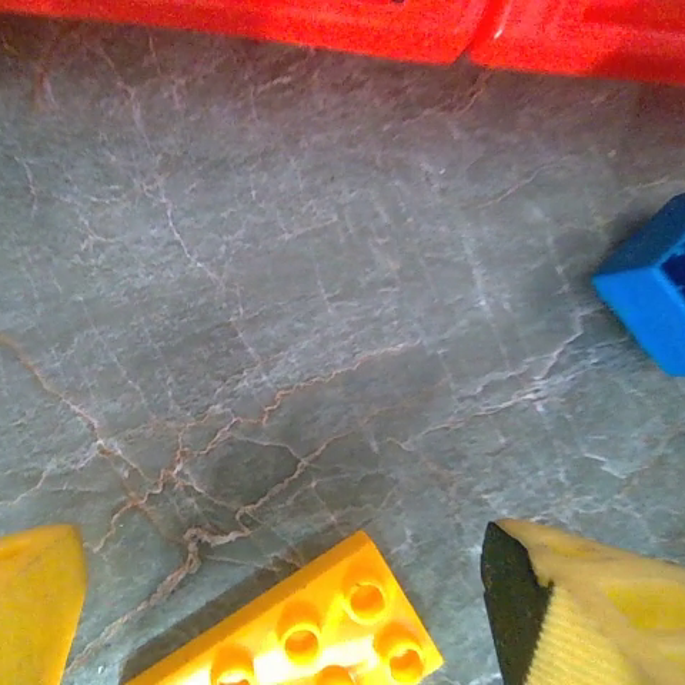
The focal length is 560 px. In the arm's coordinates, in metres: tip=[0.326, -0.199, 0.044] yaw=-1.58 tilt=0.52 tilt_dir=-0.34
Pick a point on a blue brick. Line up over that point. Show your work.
Blue brick: pixel (684, 287)
Going straight down, the gripper lands at: (252, 504)
Gap right in the image: about 0.094 m
Gap up in the image: about 0.047 m
Image right, in the arm's axes = (cos(yaw), sin(yaw)) = (cos(-1.58), sin(-1.58)) = (-0.009, -1.000)
Image up, in the arm's axes = (-sin(yaw), cos(yaw)) = (1.000, -0.009)
Move = gap right * image right + gap up * image up = 0.094 * (-0.009, -1.000) + 0.047 * (1.000, -0.009) = (0.046, -0.094) m
New position = tip + move = (0.326, -0.199) + (0.046, -0.094) = (0.372, -0.293) m
Distance to move = sqrt(0.046^2 + (-0.094)^2) = 0.105 m
Lined up before the move (within 0.02 m)? 0.105 >= 0.02, so no
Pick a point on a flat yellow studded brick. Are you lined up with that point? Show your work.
Flat yellow studded brick: pixel (313, 635)
Going straight down, the gripper lands at: (252, 504)
Gap right in the image: about 0.011 m
Gap up in the image: about -0.026 m
Image right, in the arm's axes = (cos(yaw), sin(yaw)) = (cos(-1.58), sin(-1.58)) = (-0.009, -1.000)
Image up, in the arm's axes = (-sin(yaw), cos(yaw)) = (1.000, -0.009)
Move = gap right * image right + gap up * image up = 0.011 * (-0.009, -1.000) + (-0.026) * (1.000, -0.009) = (-0.026, -0.011) m
New position = tip + move = (0.326, -0.199) + (-0.026, -0.011) = (0.300, -0.210) m
Distance to move = sqrt((-0.026)^2 + (-0.011)^2) = 0.028 m
Lined up (within 0.02 m)? 0.028 >= 0.02, so no
